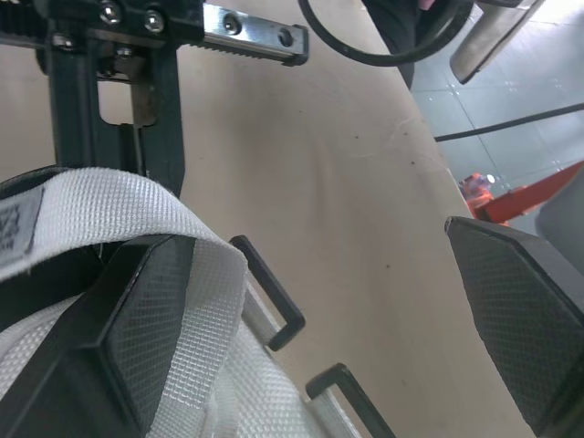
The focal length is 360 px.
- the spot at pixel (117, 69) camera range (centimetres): 11
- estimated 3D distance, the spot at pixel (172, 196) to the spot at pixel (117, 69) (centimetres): 5
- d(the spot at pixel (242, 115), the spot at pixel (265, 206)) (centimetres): 6
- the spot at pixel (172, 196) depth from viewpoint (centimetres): 9
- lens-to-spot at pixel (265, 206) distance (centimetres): 20
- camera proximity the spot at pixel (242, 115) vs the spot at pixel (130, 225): spot at pixel (130, 225)
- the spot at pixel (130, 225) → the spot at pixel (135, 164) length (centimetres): 4
